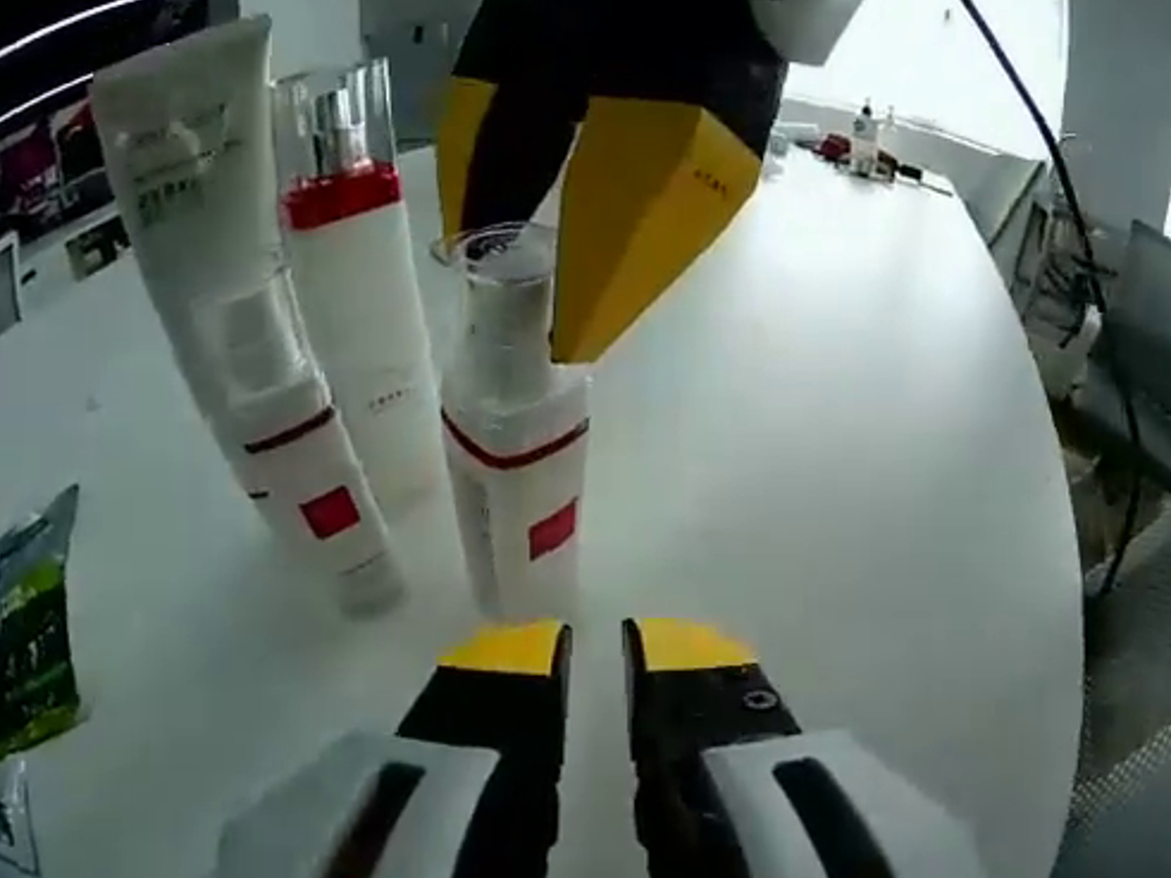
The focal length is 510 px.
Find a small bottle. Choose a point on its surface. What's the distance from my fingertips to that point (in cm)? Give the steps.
Where the fingertips would meet: at (589, 582), depth: about 12.4 cm
Small bottle: at (511, 406), depth: about 9.6 cm
Forward = object depth - fingertip depth = 9.6 - 12.4 = -2.8 cm
Right of the fingertips: about -1.4 cm
Down from the fingertips: about -4.7 cm
Straight-line distance = sqrt(forward^2 + right^2 + down^2) = sqrt((-2.8)^2 + (-1.4)^2 + (-4.7)^2) = 5.6 cm
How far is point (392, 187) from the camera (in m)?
0.138
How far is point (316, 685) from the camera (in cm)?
12.2
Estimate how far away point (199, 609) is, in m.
0.135
